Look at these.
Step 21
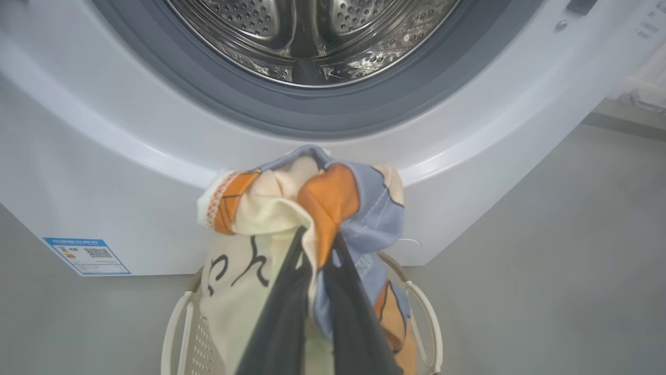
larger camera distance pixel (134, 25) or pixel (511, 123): pixel (511, 123)
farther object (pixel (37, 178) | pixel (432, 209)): pixel (432, 209)
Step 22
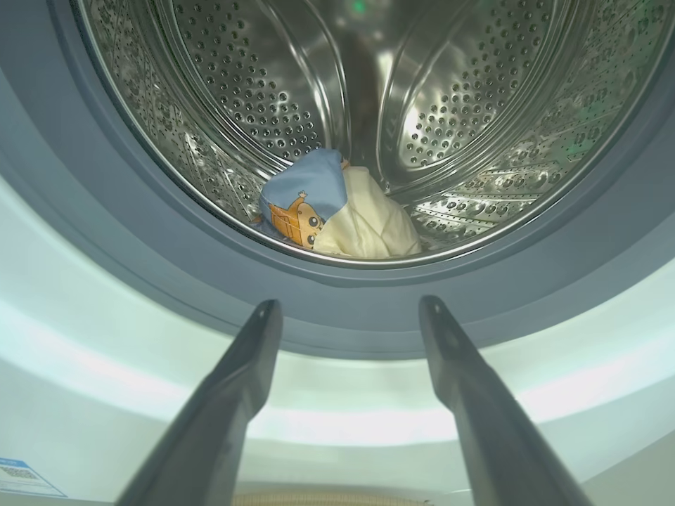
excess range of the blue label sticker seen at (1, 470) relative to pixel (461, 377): 0.210 m
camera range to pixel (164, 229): 0.178 m
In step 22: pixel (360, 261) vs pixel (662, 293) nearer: pixel (662, 293)
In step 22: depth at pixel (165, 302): 0.174 m
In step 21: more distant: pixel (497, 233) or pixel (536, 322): pixel (497, 233)
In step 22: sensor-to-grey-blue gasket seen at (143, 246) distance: 0.159 m
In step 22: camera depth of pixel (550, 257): 0.190 m
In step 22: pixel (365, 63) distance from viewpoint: 0.387 m
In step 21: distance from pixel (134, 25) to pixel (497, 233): 0.731 m
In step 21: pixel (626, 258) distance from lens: 0.702 m
